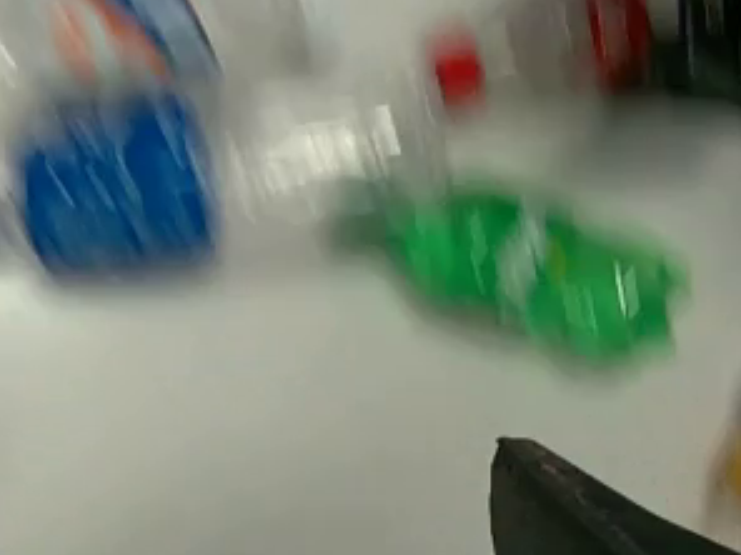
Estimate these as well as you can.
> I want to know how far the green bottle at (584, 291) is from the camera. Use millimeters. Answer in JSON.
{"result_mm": 423}
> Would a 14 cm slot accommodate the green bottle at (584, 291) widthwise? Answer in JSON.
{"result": true}
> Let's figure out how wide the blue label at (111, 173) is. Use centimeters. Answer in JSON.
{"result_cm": 7.2}
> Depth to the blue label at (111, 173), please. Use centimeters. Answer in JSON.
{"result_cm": 37.8}
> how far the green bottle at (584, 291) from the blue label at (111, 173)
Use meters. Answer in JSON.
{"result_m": 0.207}
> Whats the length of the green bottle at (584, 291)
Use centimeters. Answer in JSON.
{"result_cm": 13.4}
